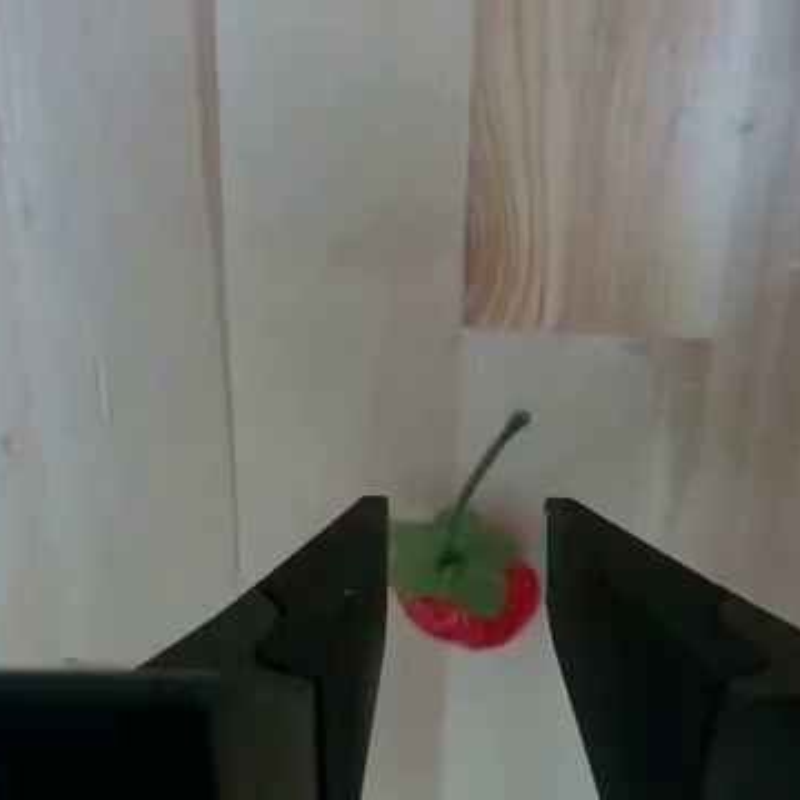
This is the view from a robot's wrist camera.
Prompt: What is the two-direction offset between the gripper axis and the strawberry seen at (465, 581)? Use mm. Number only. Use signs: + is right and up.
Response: +2, -24

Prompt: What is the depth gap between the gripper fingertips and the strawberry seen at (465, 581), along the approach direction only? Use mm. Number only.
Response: 21

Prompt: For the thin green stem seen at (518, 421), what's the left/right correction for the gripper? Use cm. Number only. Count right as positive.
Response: +1.1

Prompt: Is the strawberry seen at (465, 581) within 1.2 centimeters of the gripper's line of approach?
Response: no

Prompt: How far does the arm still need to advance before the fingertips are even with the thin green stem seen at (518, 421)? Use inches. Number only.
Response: 1.1

